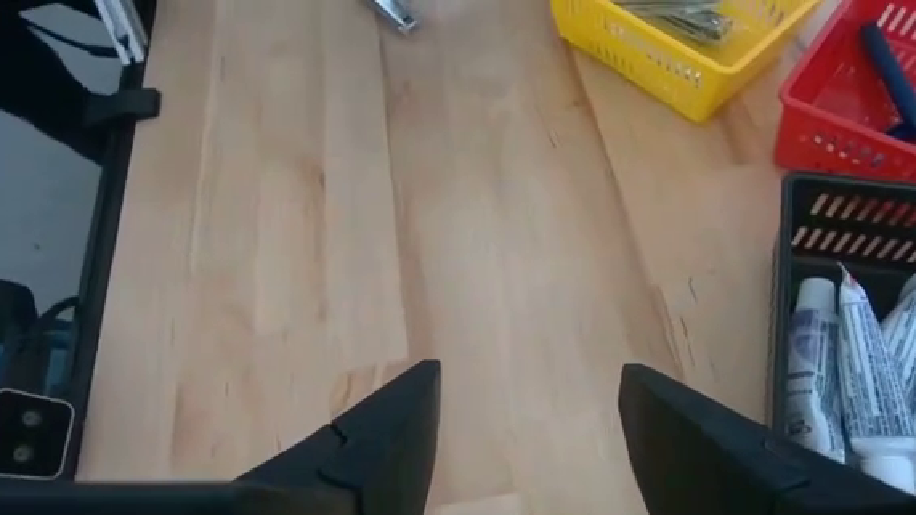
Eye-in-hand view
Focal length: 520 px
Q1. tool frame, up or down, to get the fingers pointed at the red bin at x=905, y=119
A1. Up

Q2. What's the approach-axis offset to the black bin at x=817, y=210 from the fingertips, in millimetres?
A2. 152 millimetres

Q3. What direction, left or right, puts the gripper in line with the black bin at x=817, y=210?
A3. Right

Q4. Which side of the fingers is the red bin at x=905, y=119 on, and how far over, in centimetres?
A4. Right by 22.0 centimetres

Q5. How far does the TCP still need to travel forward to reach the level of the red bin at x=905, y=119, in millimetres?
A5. 208 millimetres

